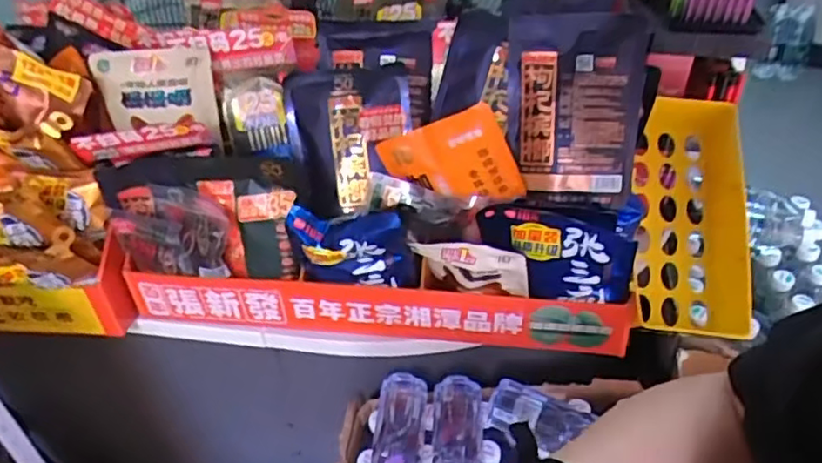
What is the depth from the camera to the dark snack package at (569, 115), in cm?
73.0
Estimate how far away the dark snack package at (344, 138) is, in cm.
75.1
